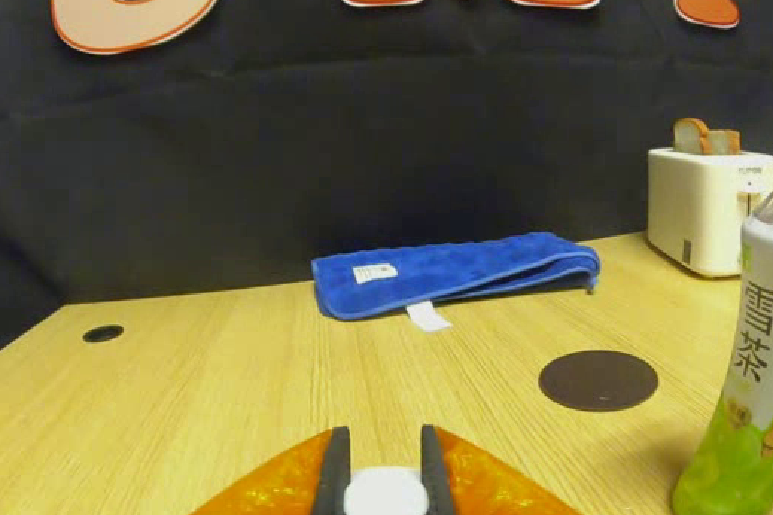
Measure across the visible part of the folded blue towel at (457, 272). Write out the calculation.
Physical span ≈ 35.6 cm
Edges: (314, 291), (595, 254)
Span in the image = √((595 − 314)² + (291 − 254)²) = 283 px
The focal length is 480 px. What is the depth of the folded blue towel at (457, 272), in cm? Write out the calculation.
Distance = focal length × physical span ÷ span in the image = 480 × 35.6 ÷ 283 = 60.4 cm
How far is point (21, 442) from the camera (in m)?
0.27
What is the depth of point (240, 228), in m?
0.64
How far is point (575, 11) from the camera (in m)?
0.55
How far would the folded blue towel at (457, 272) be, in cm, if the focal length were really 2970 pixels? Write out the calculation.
Distance = focal length × physical span ÷ span in the image = 2970 × 35.6 ÷ 283 = 373.6 cm
